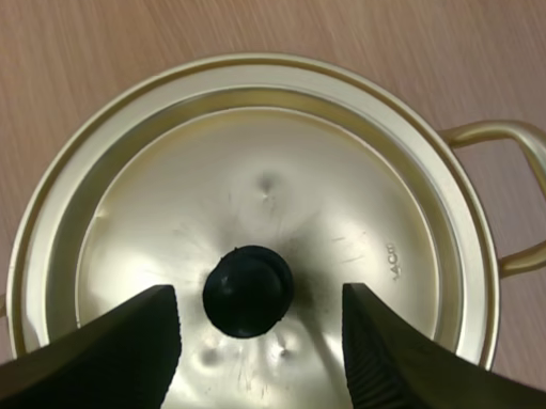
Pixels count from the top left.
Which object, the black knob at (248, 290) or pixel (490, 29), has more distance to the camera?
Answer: pixel (490, 29)
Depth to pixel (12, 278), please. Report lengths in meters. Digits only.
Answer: 0.155
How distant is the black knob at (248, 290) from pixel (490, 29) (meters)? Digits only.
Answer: 0.198
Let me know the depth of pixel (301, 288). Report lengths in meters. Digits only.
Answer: 0.145
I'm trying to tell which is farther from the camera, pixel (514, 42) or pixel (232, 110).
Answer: pixel (514, 42)
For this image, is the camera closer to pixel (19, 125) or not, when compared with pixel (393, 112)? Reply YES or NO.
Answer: NO
